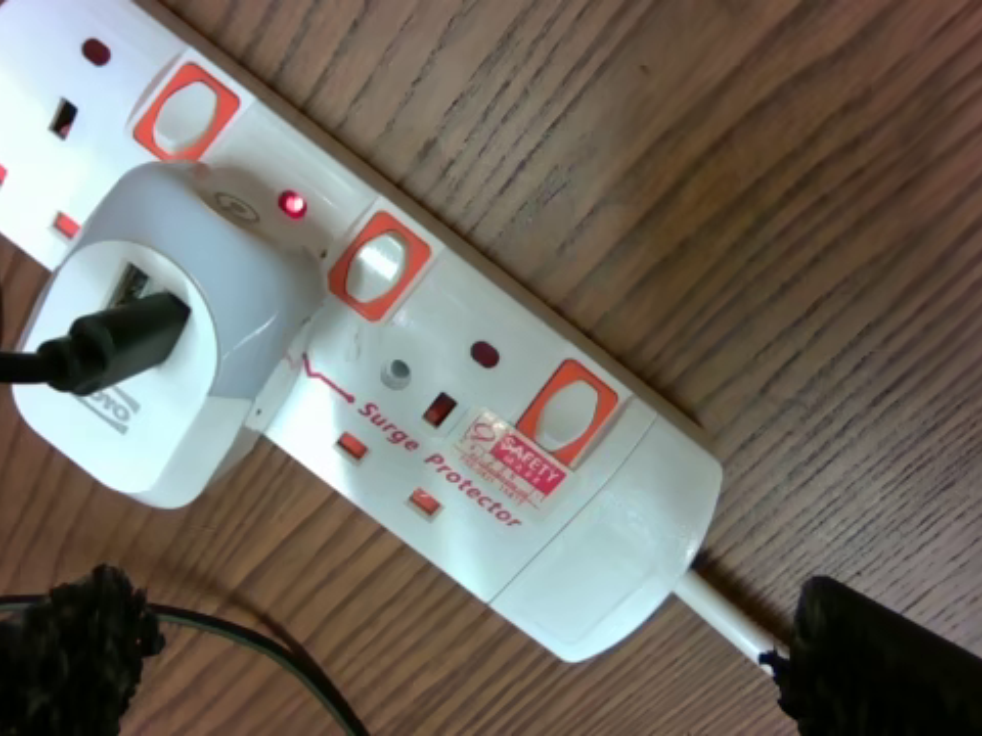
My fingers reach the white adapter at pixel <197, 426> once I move 2.2 in left, 0.2 in up and 1.7 in forward.
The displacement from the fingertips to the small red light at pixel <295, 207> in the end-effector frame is 1.6 in left, 1.6 in up and 3.0 in forward.
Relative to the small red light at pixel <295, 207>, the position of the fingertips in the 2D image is lower.
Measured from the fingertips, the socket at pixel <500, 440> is 2.4 in away.
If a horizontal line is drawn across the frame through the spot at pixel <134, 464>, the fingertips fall below it.
